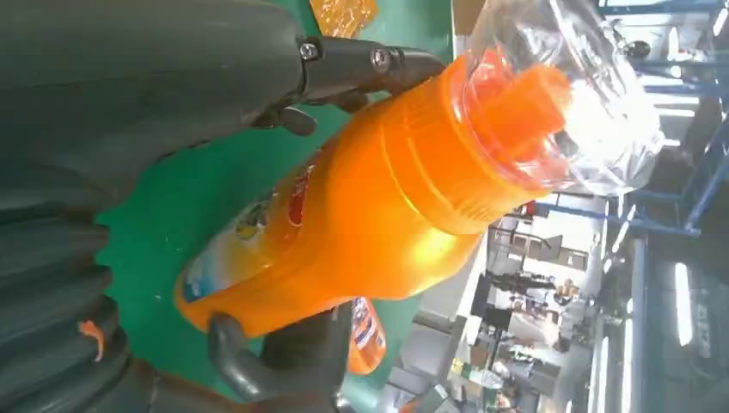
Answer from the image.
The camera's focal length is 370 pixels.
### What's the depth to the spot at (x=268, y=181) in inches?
Approximately 14.9in.

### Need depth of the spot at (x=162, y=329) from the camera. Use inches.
Approximately 11.7in.

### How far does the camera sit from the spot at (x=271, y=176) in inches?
Approximately 15.0in.

